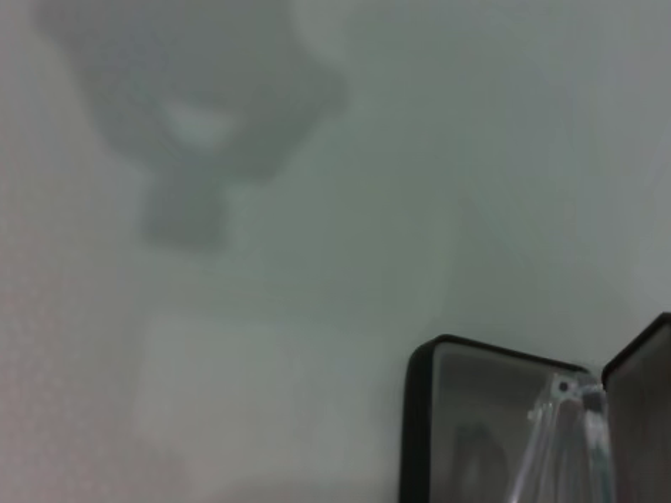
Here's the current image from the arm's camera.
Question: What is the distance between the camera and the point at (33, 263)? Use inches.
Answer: Roughly 8.6 inches

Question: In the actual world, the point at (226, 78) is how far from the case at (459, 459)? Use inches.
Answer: Roughly 5.2 inches

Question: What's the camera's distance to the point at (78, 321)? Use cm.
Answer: Roughly 21.8 centimetres

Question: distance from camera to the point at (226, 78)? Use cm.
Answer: Roughly 26.1 centimetres

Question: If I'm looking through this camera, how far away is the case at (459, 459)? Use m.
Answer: Roughly 0.247 metres

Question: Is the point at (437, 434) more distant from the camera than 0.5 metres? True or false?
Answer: False

